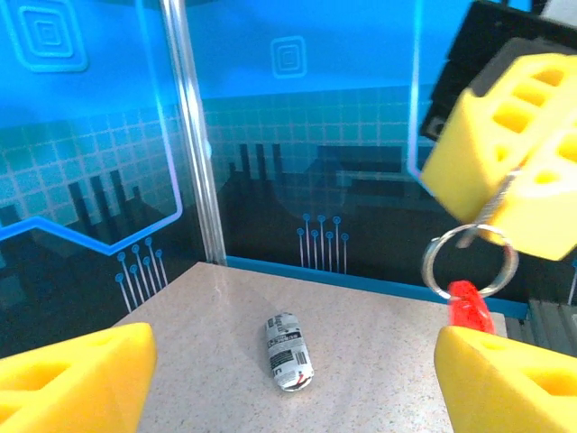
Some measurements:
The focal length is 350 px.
How far should the end effector advance along its axis to be level with the key, in cm?

1.4 centimetres

Which way should I jog the tool to line it up with the key, left or right?
Options: left | right

right

wrist camera vertical offset from the gripper axis to the key
Options: up by 3.7 centimetres | down by 3.7 centimetres

up by 3.7 centimetres

